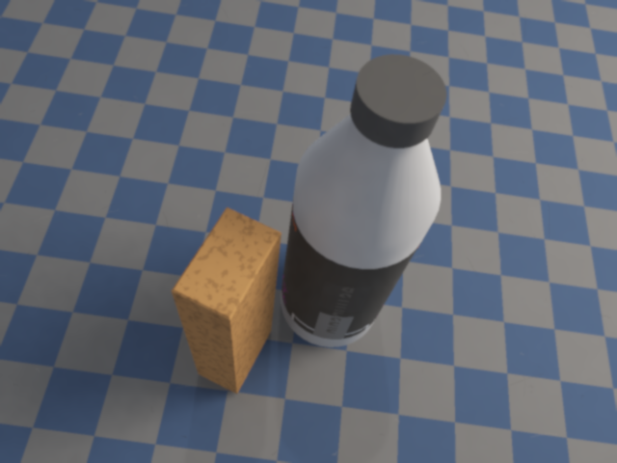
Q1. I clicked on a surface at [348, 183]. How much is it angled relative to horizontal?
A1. ~64 deg

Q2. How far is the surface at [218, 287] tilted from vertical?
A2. ~90 deg

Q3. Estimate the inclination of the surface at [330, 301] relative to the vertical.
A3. ~0 deg

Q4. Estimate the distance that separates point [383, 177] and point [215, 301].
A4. ~7.6 cm

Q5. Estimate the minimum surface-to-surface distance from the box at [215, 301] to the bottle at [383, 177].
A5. ~1.1 cm

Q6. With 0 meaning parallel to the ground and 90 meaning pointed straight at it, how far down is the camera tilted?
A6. ~61 deg

